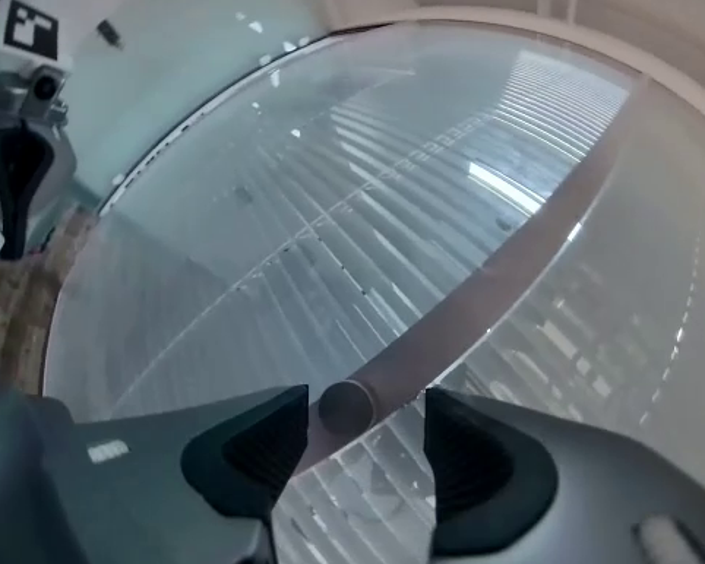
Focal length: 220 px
the small round knob distance from viewpoint ... 108 mm
